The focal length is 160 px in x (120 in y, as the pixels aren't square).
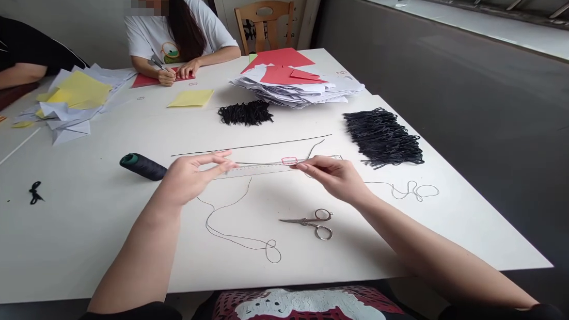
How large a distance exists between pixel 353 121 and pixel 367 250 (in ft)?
1.36

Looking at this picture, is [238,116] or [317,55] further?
[317,55]

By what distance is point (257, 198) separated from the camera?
1.193 feet

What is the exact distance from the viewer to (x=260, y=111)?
1.647 ft

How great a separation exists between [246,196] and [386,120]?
471 millimetres

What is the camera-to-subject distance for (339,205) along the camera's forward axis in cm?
36.2

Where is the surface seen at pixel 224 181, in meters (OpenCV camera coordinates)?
(-0.147, 0.068, 0.378)

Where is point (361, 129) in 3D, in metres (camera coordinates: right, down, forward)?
(0.208, -0.110, 0.486)

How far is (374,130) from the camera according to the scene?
47.7 cm

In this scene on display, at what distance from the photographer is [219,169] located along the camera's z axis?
9.17 inches

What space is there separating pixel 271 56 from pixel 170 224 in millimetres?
1052

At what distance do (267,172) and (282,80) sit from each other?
1.439 ft

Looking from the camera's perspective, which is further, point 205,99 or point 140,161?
point 205,99

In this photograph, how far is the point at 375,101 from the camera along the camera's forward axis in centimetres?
59.0

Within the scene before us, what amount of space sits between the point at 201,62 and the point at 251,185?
2.960ft

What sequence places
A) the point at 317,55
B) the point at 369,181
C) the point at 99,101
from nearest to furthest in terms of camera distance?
the point at 369,181, the point at 99,101, the point at 317,55

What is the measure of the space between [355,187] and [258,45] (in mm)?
1620

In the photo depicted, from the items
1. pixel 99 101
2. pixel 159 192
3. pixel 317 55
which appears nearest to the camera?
pixel 159 192

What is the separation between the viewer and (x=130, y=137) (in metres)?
0.46

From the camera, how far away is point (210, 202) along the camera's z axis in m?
0.35

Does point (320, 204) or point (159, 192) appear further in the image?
point (320, 204)

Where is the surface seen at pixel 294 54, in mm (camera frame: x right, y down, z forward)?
(51, -737, 859)

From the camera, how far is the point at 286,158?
1.411 ft
